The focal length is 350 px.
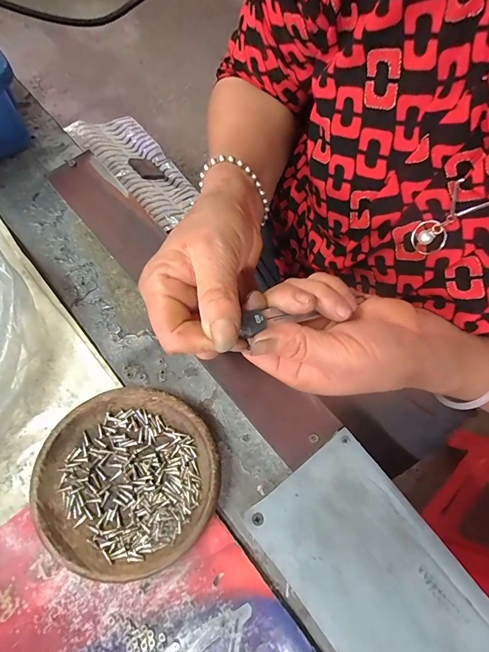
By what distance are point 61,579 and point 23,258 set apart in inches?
9.16

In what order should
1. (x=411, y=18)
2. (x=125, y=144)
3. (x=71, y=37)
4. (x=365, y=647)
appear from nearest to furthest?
(x=411, y=18)
(x=365, y=647)
(x=125, y=144)
(x=71, y=37)

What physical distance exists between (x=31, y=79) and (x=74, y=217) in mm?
1283

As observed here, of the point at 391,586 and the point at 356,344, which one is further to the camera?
the point at 391,586

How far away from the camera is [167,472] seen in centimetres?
23.6

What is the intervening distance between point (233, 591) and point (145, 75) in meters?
1.552

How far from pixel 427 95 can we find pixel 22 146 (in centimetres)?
33.4

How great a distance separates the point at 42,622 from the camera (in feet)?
0.693

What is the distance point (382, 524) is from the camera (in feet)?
0.764

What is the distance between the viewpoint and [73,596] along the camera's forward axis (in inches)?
8.53

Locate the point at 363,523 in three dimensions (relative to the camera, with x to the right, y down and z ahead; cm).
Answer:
(7.9, 13.1, 23.3)

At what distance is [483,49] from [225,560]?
32.0 centimetres

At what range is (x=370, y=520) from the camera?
23.4cm

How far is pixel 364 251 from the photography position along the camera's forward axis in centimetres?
26.5

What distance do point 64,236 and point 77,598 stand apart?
26.2 centimetres

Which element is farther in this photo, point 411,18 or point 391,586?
point 391,586

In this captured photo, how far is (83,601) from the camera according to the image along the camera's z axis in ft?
0.710

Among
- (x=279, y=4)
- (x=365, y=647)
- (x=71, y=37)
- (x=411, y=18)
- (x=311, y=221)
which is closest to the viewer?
(x=411, y=18)

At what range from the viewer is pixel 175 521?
22.3cm

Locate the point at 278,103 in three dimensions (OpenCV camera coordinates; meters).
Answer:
(0.031, -0.203, 0.319)

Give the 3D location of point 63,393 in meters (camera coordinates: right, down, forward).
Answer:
(-0.133, 0.050, 0.256)

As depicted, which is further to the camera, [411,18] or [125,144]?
[125,144]

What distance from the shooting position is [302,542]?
228mm
